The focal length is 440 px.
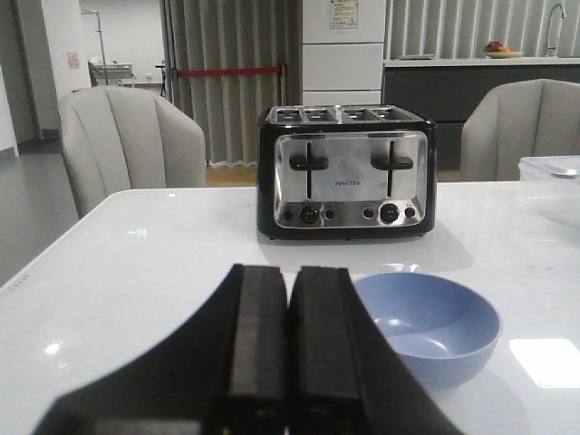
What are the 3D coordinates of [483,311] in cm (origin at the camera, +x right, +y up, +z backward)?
(17.0, -10.0, -39.5)

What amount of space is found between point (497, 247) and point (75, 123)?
49.18 inches

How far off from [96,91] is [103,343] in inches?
49.79

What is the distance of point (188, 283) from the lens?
1.800ft

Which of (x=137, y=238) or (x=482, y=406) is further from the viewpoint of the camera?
(x=137, y=238)

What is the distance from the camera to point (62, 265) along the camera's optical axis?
59.9cm

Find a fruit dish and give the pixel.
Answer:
(497, 50)

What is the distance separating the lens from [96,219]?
769 mm

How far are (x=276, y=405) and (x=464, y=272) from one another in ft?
1.793

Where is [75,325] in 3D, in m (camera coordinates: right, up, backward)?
(-0.224, -0.134, -0.467)

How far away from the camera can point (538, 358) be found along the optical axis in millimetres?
408

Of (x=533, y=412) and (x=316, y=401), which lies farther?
(x=533, y=412)

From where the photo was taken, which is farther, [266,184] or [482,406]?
[266,184]

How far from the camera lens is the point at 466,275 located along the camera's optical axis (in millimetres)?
559

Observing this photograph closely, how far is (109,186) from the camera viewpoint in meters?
1.468

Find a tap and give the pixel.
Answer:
[549,19]

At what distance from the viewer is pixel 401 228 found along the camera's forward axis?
64.3 cm

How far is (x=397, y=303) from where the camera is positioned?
448 mm

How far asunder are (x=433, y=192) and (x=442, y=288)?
0.232 metres
